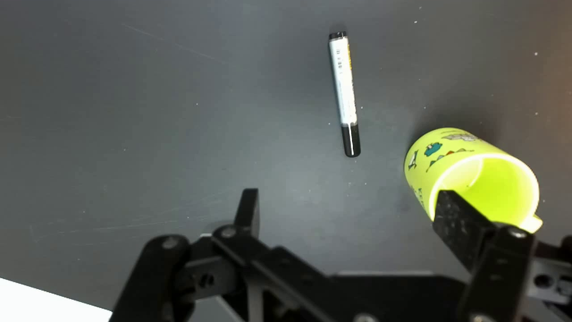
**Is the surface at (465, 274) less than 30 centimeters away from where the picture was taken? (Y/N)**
N

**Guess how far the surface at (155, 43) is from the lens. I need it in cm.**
35.1 centimeters

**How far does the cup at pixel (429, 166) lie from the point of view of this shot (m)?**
0.300 meters

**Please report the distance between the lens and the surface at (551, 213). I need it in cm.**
37.1 centimeters

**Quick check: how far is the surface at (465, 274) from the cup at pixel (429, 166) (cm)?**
19.6 centimeters

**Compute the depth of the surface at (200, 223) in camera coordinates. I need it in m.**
0.419 meters

